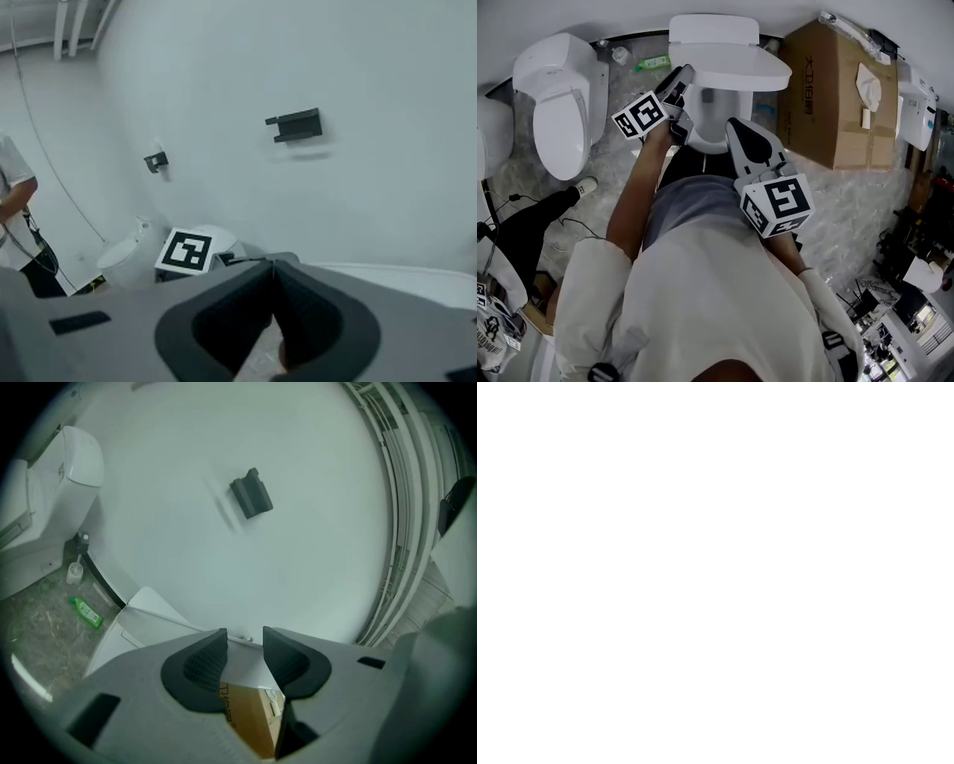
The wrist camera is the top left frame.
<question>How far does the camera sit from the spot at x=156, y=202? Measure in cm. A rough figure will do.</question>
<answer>179 cm</answer>
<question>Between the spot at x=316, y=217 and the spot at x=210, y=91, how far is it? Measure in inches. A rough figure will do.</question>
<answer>30 in</answer>
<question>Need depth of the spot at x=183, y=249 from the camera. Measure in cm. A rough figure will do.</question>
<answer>22 cm</answer>
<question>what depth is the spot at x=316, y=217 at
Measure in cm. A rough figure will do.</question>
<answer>75 cm</answer>
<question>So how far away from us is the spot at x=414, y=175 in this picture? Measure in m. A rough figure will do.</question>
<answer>0.43 m</answer>
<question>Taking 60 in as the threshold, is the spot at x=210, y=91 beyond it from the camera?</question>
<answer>no</answer>
